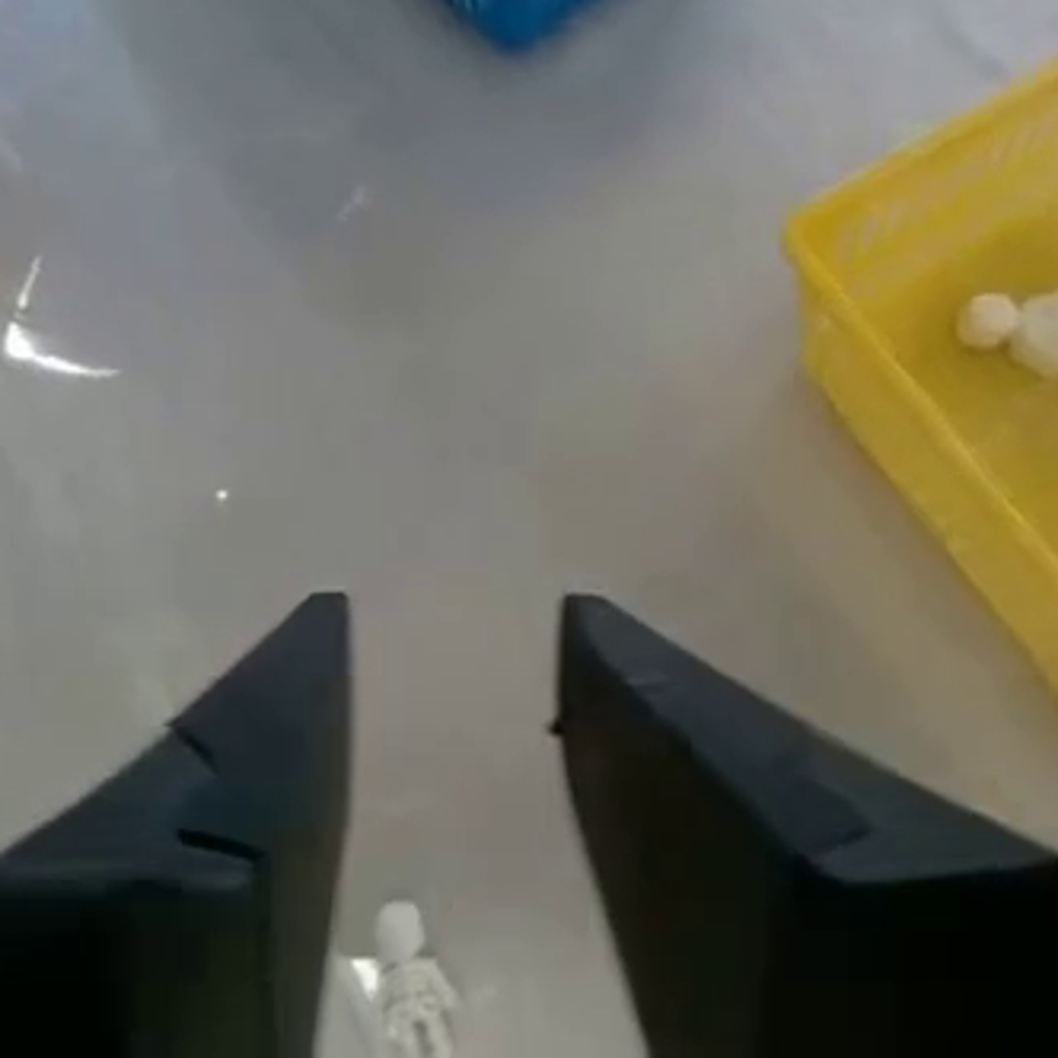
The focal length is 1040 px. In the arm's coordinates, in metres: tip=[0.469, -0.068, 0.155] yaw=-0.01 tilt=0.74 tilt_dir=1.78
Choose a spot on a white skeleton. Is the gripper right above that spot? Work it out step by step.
White skeleton: at (399, 967)
Spot straight below the gripper: (542, 774)
Gap right in the image ≈ -0.034 m
Gap up in the image ≈ -0.042 m
Image right, in the arm's axes = (cos(yaw), sin(yaw)) = (cos(-0.01), sin(-0.01)) = (1.000, -0.010)
Image up, in the arm's axes = (-sin(yaw), cos(yaw)) = (0.010, 1.000)
Move = gap right * image right + gap up * image up = -0.034 * (1.000, -0.010) + (-0.042) * (0.010, 1.000) = (-0.034, -0.042) m
Goal = tip + move = (0.469, -0.068) + (-0.034, -0.042) = (0.435, -0.110) m
Length of the move = sqrt((-0.034)^2 + (-0.042)^2) = 0.054 m
Lined up (within 0.02 m)? 0.054 >= 0.02, so no
